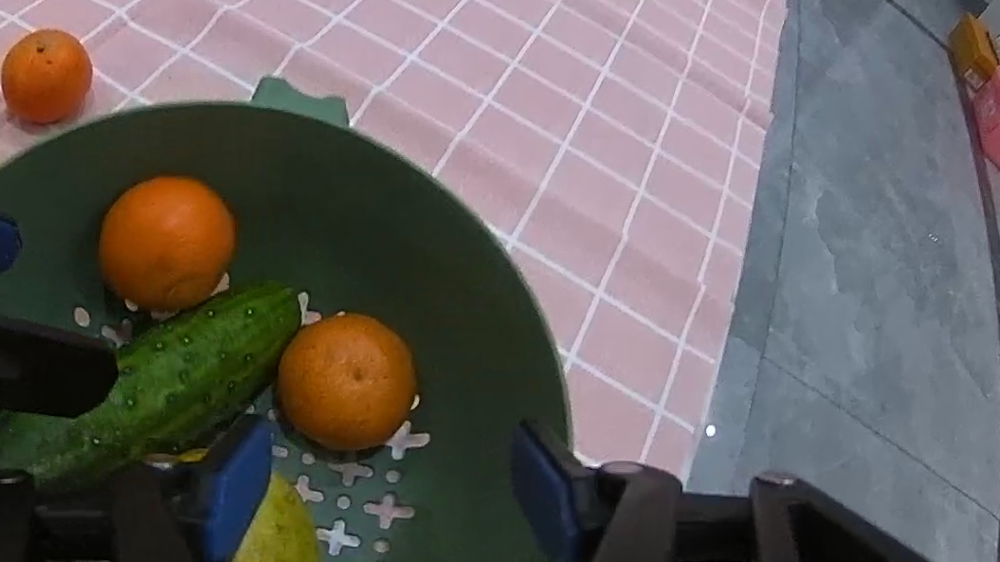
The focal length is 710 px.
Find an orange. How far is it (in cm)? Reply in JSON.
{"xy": [169, 235], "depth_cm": 21.2}
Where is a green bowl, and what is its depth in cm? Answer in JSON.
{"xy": [337, 218], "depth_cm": 23.7}
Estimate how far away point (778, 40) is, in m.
0.484
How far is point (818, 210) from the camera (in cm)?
102.0
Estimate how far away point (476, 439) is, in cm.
22.2
